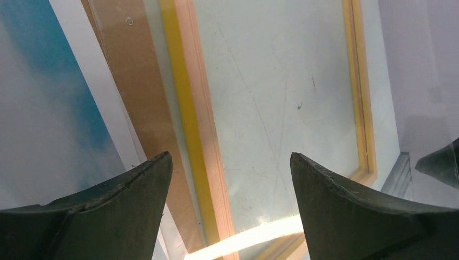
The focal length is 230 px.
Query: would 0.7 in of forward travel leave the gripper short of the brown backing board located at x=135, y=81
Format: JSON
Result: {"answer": true}
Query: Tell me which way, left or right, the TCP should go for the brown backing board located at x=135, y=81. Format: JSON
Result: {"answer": "left"}
